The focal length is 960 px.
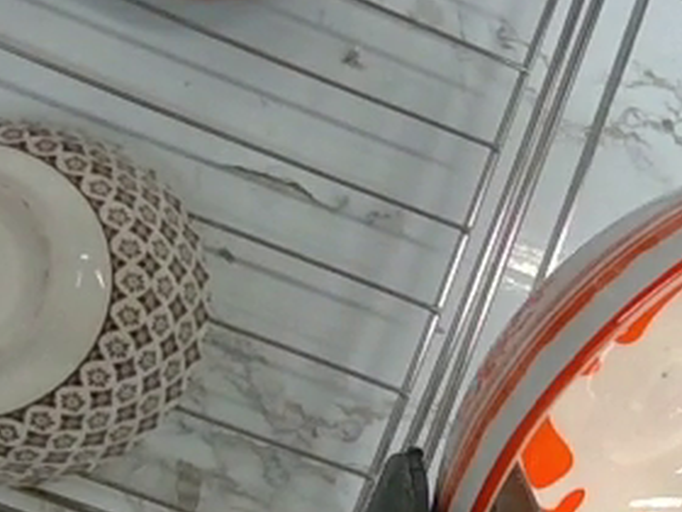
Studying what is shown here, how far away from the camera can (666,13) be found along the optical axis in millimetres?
361

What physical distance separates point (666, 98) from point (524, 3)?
2.52 inches

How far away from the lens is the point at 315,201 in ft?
1.148

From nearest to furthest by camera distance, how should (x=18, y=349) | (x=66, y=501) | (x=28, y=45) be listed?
(x=18, y=349) < (x=66, y=501) < (x=28, y=45)

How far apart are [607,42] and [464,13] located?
0.055m

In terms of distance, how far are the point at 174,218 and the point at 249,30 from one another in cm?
9.1

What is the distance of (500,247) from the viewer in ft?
1.138

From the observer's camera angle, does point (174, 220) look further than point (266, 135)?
No

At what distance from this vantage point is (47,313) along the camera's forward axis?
0.256 metres

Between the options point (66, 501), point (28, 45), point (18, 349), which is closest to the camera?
point (18, 349)

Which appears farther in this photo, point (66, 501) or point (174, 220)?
point (66, 501)

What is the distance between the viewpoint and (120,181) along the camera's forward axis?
28.8 centimetres

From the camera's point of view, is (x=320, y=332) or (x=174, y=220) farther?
(x=320, y=332)

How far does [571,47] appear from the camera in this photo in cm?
35.8

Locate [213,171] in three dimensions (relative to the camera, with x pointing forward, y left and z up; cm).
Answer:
(35.2, 4.4, 2.9)

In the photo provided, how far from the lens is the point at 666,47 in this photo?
1.178 ft

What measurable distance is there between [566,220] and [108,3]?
0.181m

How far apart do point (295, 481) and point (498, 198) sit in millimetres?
125

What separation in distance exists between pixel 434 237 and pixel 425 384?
5.3 cm

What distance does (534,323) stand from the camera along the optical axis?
0.115 metres

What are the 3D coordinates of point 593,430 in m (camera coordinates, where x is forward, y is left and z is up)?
(0.157, -0.043, -0.029)

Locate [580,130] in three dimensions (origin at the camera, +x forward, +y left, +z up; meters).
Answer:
(0.354, -0.090, 0.047)

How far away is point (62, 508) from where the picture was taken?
0.334 m
